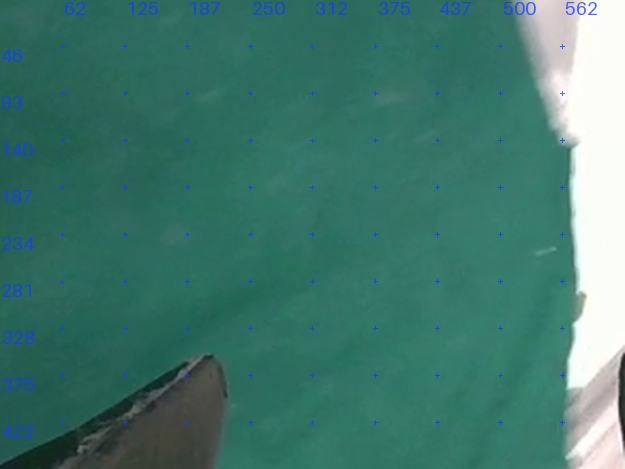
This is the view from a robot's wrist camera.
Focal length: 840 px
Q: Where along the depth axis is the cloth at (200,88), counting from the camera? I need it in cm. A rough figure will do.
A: ~22 cm
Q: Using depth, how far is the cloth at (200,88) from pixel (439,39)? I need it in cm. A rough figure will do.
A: ~10 cm
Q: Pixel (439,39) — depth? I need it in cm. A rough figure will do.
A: ~28 cm
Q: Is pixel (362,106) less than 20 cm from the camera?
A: no
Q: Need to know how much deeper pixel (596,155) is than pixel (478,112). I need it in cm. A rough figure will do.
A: ~8 cm
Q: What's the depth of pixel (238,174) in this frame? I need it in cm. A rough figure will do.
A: ~23 cm
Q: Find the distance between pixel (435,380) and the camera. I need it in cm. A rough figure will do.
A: ~32 cm
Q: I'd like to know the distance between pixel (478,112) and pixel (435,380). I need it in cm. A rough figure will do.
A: ~10 cm
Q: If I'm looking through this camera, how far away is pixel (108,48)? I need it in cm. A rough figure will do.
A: ~20 cm
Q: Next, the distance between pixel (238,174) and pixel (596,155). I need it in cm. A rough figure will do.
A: ~21 cm
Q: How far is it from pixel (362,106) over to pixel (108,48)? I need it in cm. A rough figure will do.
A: ~9 cm
